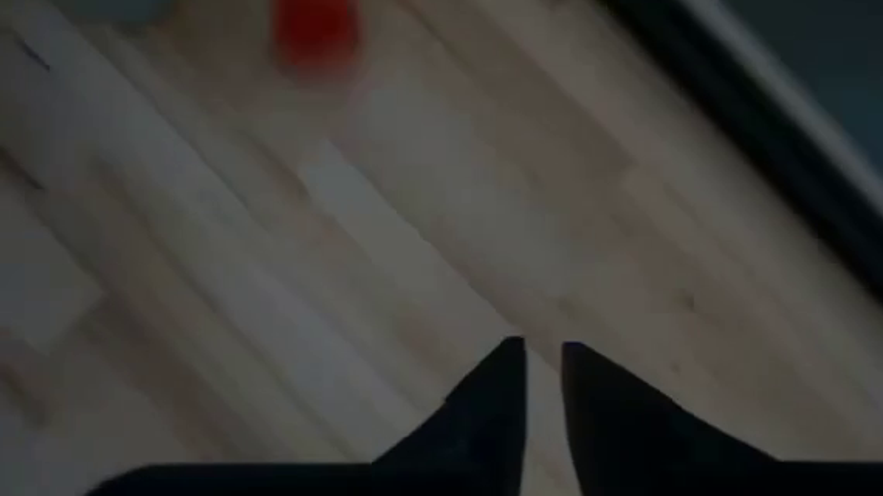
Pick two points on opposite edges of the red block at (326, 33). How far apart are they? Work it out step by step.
Physical size: about 4.0 cm
Endpoints: (271, 33), (360, 33)
Apparent size = 360 - 271 = 89 px
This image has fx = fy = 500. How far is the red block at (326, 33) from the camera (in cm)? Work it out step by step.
Distance = focal length * physical size / apparent size = 500 * 4.0 / 89 = 22.5 cm
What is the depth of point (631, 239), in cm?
22.7
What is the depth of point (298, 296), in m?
0.223
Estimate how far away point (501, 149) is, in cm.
22.6
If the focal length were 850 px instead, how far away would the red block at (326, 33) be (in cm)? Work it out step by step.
Distance = focal length * physical size / apparent size = 850 * 4.0 / 89 = 38.2 cm
